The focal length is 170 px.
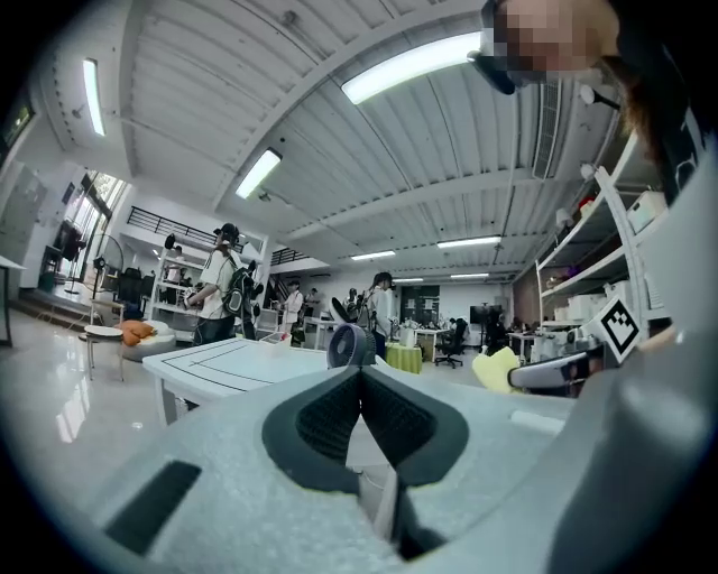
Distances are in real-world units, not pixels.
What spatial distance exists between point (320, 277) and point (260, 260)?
6.716 ft

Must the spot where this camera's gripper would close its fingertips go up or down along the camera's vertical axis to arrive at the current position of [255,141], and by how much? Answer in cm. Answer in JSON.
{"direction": "up", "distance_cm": 163.5}

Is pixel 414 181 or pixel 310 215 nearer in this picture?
pixel 414 181

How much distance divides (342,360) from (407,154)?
230.8 cm

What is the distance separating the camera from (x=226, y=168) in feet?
6.09

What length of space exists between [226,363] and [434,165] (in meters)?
2.68

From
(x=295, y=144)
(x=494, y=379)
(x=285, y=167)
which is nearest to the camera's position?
(x=494, y=379)

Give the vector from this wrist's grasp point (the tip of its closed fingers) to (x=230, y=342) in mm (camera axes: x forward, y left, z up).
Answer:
(574, 639, -253)

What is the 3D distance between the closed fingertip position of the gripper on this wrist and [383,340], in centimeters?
174.4

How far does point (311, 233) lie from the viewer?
160.39 inches

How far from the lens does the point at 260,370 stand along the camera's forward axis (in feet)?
1.53

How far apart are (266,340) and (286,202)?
2712 millimetres

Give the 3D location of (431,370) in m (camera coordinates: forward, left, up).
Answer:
(3.128, -1.493, -1.890)

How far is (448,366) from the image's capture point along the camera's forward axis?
3372 mm

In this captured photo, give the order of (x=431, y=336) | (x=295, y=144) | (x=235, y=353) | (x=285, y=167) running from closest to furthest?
(x=235, y=353) < (x=295, y=144) < (x=285, y=167) < (x=431, y=336)

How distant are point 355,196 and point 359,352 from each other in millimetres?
2766

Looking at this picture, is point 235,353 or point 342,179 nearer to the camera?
point 235,353

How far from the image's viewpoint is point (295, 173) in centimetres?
220.6

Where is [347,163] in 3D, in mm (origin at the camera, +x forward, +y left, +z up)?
(2009, 166, 1573)

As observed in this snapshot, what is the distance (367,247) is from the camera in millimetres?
4628

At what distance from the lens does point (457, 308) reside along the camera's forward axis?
457.3 centimetres

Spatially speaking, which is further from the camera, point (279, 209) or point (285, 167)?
point (279, 209)

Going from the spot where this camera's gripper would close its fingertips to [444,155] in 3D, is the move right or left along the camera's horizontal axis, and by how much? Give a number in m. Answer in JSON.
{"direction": "right", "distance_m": 1.037}

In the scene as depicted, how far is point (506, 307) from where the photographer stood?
13.634 feet

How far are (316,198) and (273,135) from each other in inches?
52.77

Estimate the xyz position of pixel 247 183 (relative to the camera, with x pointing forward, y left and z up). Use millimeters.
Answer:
(1870, 1523, 1317)

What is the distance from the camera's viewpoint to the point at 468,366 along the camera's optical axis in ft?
10.68
